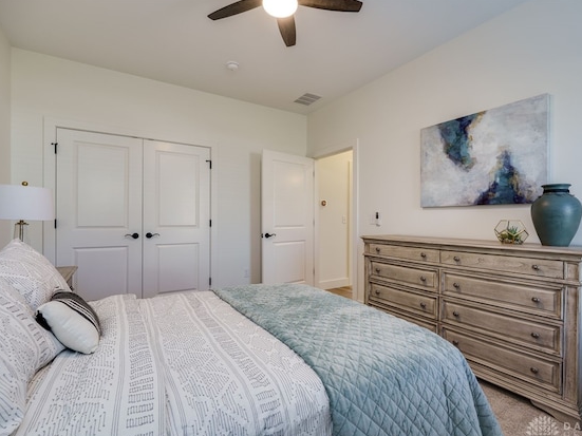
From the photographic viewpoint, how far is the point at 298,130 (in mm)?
4554

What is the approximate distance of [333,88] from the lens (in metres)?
3.59

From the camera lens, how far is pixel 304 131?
15.1ft

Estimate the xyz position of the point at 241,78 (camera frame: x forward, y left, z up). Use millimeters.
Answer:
(3413, 554, 1580)

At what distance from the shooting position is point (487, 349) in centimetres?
188

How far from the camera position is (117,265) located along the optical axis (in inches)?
132

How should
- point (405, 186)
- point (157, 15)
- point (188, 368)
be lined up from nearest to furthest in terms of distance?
point (188, 368) < point (157, 15) < point (405, 186)

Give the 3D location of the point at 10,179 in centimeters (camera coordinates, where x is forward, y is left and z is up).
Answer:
(291, 260, 35)

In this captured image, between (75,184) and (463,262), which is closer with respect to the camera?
(463,262)

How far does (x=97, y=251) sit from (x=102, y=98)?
1.64m

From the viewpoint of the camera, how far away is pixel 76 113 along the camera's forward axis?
3.19 metres

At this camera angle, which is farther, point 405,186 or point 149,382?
point 405,186

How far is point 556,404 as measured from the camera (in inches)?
62.2

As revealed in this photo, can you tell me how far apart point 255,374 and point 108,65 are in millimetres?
3580

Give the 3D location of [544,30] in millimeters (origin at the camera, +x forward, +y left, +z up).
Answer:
(1996, -1780, 1317)

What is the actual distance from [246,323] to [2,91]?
10.0 feet

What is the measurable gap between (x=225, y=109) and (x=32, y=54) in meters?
1.90

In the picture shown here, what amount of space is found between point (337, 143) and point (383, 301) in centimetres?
221

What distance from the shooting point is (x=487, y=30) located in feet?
7.57

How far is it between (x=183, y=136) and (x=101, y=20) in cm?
137

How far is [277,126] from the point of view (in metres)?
4.37

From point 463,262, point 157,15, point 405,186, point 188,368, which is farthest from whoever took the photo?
point 405,186

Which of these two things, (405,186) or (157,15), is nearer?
(157,15)
